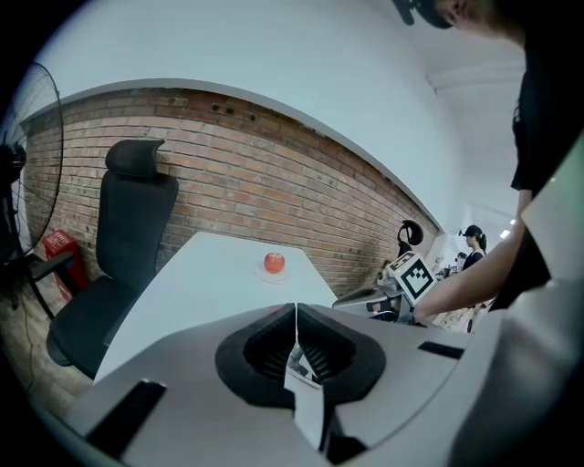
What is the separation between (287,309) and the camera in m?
0.095

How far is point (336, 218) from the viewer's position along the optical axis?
92.1 centimetres

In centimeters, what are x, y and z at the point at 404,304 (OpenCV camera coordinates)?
(18.9, 11.9, 18.1)

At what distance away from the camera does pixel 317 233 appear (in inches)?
35.97

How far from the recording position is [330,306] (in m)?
0.431

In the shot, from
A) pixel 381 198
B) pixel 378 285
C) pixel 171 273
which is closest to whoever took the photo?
pixel 378 285

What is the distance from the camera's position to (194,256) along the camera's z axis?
45.0cm

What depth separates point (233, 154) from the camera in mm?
594

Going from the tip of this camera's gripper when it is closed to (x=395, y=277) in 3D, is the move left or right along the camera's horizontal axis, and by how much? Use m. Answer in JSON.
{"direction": "right", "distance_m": 0.166}

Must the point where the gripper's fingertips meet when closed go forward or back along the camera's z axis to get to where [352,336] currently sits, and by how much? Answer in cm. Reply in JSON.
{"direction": "back", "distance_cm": 5.3}

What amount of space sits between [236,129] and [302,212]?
1.906 feet

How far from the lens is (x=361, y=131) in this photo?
62.0 centimetres

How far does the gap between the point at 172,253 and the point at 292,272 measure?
0.700 meters

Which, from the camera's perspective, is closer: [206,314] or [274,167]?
[206,314]

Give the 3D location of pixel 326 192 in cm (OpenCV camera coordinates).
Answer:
(20.6, -26.1, 83.0)

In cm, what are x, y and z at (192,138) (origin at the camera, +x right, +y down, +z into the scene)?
(-48.6, -46.8, 49.8)

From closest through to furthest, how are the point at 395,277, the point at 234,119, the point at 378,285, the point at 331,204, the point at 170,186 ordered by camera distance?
the point at 395,277 < the point at 378,285 < the point at 170,186 < the point at 234,119 < the point at 331,204

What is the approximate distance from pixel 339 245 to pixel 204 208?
93.0cm

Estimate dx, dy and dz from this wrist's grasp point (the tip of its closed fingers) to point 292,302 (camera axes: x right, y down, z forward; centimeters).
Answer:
(-1.1, 16.2, 29.9)

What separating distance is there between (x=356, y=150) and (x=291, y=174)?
1.392 feet

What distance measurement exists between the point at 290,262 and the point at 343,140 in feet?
2.328

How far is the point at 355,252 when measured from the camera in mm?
1109

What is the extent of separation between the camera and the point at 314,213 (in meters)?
0.855

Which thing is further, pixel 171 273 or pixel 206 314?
pixel 171 273

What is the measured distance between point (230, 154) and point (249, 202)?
26.6 centimetres

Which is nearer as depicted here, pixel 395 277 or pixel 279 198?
pixel 395 277

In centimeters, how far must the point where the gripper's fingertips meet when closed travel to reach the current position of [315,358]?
4.9
